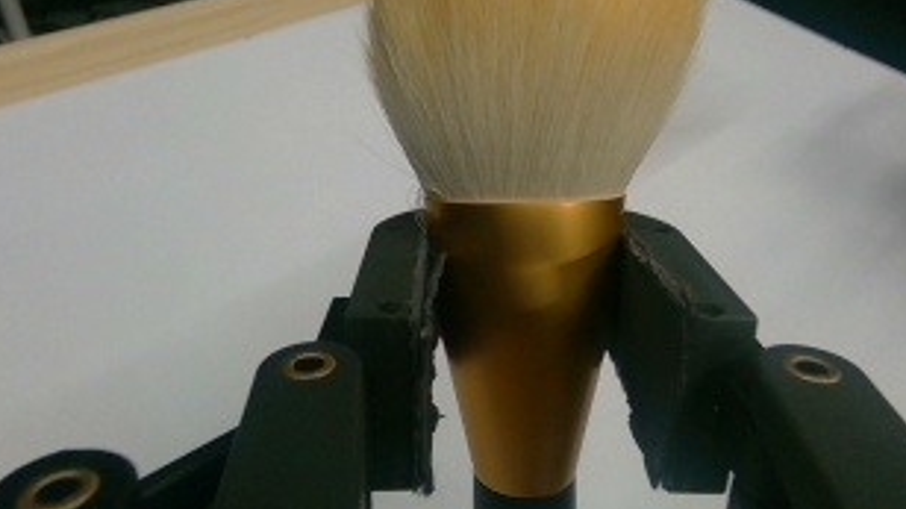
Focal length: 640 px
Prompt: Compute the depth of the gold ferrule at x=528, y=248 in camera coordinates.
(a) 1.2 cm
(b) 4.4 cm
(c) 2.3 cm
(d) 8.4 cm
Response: (d) 8.4 cm

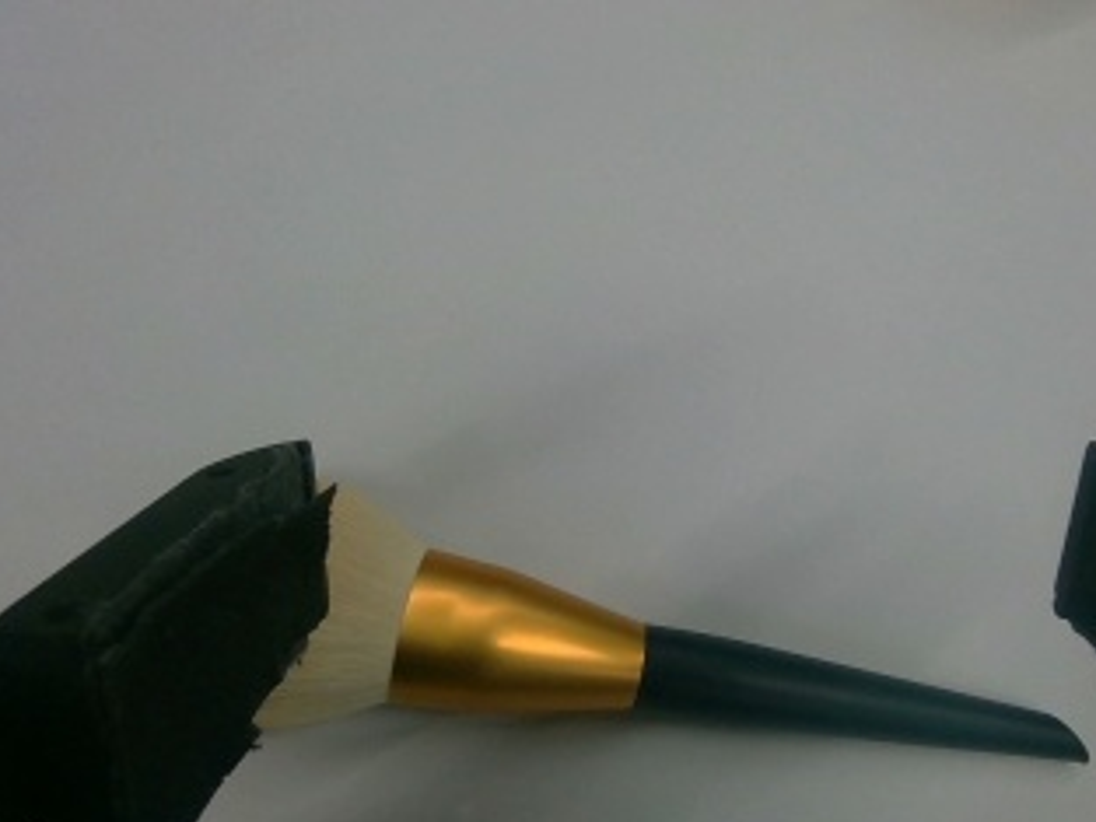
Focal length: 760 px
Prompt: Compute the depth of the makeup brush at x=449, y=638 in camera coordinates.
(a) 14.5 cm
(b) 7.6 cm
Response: (a) 14.5 cm

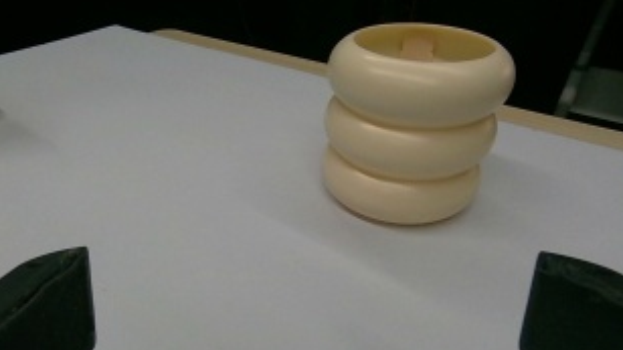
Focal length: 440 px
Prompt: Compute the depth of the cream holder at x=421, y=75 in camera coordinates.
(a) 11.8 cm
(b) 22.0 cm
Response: (b) 22.0 cm

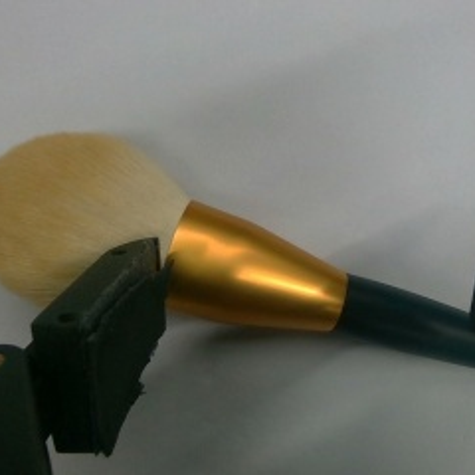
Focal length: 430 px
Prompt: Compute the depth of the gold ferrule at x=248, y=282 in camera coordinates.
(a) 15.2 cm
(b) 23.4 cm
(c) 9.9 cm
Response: (c) 9.9 cm

